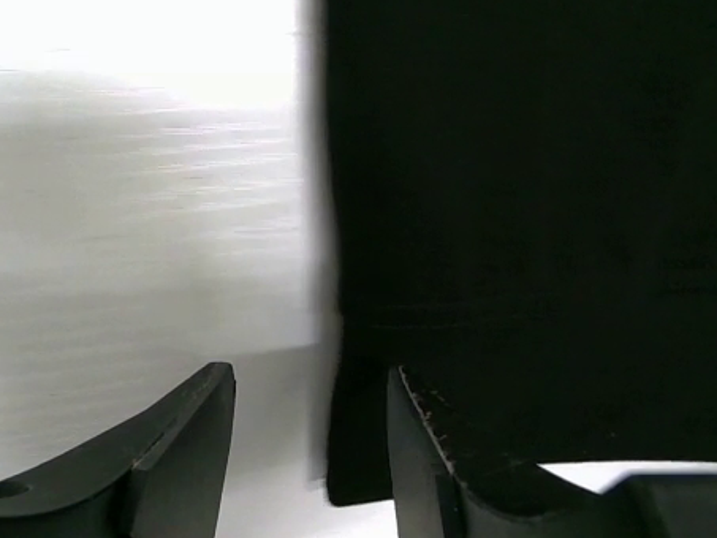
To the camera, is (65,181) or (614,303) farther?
(614,303)

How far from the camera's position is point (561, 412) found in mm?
211

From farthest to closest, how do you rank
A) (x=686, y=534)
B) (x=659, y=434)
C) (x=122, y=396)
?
(x=659, y=434) > (x=122, y=396) > (x=686, y=534)

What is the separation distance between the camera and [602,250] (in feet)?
0.643

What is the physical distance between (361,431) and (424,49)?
108mm

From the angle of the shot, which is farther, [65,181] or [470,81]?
[470,81]

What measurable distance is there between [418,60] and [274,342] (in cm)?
7.7

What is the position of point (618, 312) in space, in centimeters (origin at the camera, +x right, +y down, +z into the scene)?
(8.5, 1.4, 20.6)

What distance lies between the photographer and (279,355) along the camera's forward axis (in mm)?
162

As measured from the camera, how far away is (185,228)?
0.456ft

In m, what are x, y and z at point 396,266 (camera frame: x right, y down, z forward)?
(0.010, 0.000, 0.168)

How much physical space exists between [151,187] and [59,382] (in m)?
0.050

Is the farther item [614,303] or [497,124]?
[614,303]

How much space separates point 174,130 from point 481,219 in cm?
8.6

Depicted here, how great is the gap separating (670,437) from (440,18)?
17.7 centimetres

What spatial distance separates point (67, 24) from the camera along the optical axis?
4.50 inches

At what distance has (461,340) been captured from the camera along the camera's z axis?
187 millimetres

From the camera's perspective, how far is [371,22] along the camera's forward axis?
0.139m

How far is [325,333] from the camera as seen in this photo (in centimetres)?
16.6

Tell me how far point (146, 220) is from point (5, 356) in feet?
0.142

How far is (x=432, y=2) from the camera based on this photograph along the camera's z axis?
0.144 metres

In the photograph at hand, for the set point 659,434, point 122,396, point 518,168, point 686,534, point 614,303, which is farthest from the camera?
point 659,434

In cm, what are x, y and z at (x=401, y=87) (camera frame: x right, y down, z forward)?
(1.0, -4.2, 14.9)
